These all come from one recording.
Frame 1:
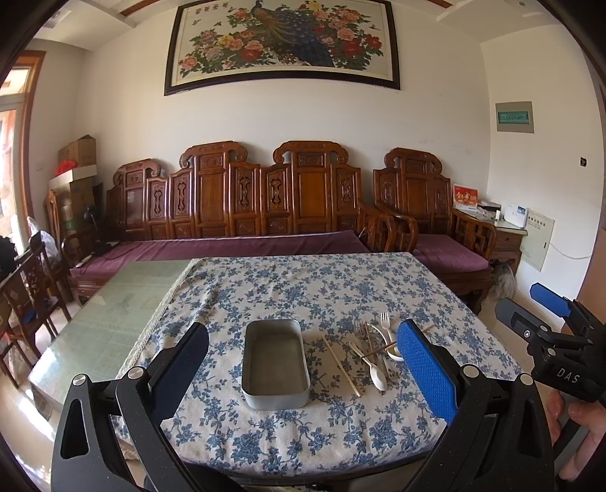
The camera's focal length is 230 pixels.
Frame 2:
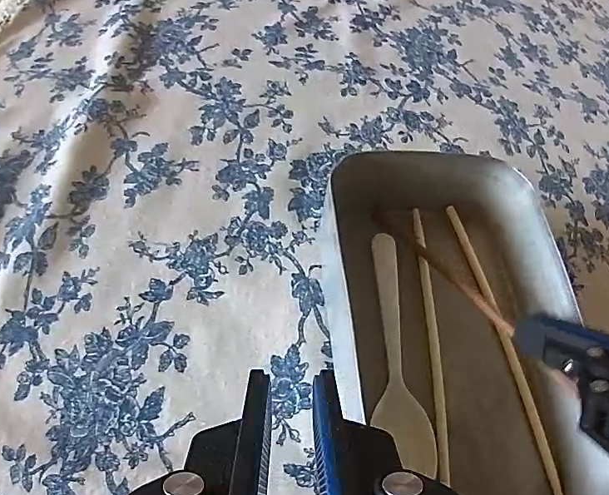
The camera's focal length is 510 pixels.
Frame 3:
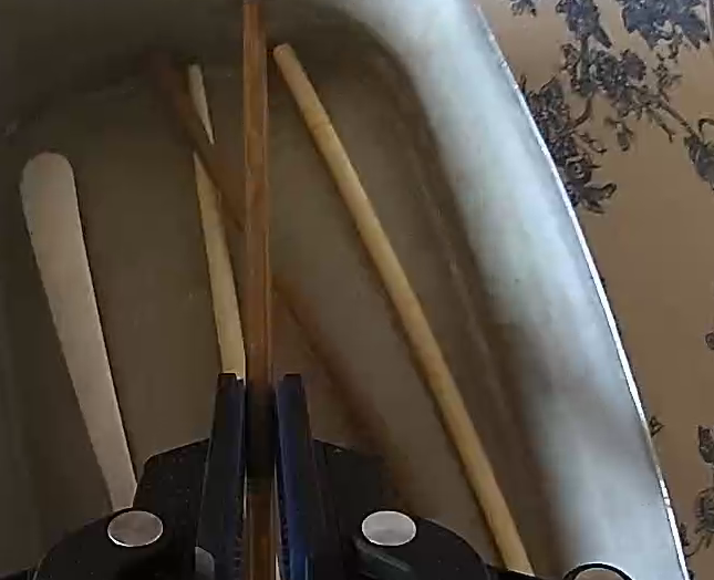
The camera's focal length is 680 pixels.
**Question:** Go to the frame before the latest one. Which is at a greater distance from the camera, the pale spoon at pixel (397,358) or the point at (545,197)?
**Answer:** The point at (545,197).

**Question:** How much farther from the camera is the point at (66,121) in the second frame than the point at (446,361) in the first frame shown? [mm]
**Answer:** 266 mm.

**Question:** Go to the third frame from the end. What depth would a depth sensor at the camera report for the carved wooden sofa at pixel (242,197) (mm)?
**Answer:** About 1547 mm.

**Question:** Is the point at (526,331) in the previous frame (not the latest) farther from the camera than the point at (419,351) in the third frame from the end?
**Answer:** Yes.

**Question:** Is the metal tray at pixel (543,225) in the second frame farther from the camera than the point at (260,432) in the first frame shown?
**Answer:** No.

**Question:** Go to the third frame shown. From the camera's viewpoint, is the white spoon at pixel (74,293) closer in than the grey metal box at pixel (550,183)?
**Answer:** No.

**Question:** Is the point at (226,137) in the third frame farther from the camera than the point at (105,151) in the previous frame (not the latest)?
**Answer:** No.

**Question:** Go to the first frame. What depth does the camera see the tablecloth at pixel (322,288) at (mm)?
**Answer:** About 755 mm.

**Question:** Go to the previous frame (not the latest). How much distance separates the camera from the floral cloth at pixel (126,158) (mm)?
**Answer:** About 329 mm.

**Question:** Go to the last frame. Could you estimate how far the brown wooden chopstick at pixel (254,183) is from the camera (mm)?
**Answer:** About 150 mm.

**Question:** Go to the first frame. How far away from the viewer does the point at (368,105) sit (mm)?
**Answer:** About 1409 mm.

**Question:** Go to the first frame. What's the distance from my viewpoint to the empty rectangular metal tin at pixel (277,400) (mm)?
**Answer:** About 345 mm.

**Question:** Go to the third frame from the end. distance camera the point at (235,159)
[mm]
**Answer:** About 1495 mm.

